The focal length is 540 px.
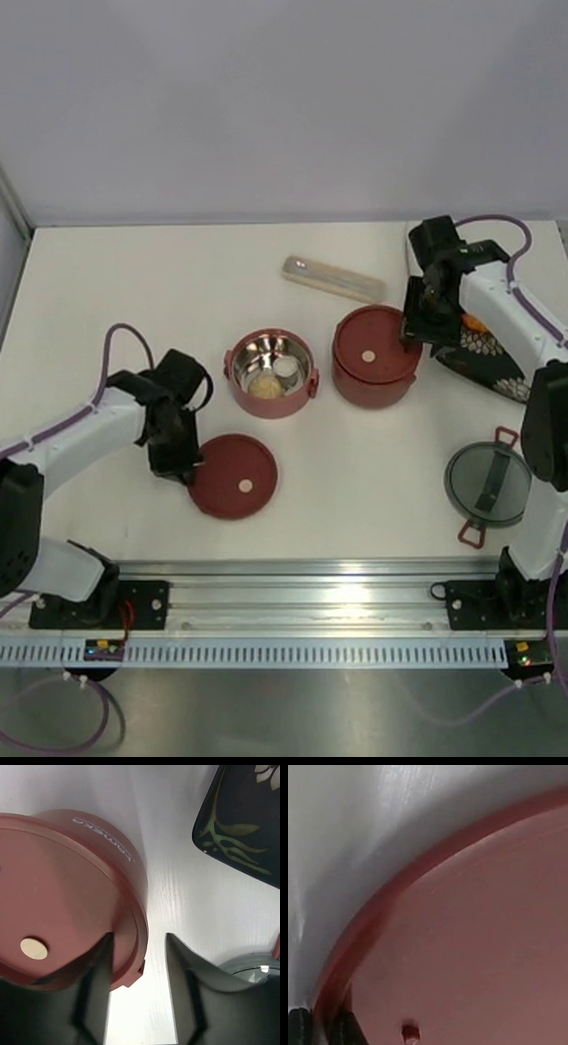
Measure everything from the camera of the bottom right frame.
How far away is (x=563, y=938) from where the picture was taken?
0.141 meters

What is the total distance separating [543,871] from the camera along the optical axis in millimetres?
126

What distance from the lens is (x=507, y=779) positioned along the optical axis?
116 millimetres

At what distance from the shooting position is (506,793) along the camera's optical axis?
4.64 inches

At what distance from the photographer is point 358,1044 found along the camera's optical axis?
0.114 meters

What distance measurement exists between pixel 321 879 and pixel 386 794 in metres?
0.024

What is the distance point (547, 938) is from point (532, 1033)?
3.8 cm

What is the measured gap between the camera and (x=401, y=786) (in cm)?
11.1

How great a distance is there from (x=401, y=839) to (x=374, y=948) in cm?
2.8

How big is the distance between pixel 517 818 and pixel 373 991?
56 mm

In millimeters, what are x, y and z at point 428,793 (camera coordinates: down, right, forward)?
(-22, 0, 113)

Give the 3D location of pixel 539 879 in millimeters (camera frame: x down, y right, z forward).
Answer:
(-5, 24, 127)

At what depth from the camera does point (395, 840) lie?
4.66 inches

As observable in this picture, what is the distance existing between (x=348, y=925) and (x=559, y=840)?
5.0 centimetres

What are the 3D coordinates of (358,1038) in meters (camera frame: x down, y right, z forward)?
(0.030, -0.016, 0.118)

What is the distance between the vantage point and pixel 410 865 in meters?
0.122

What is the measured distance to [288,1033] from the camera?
119mm

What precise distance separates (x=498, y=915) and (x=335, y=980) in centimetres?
4.1
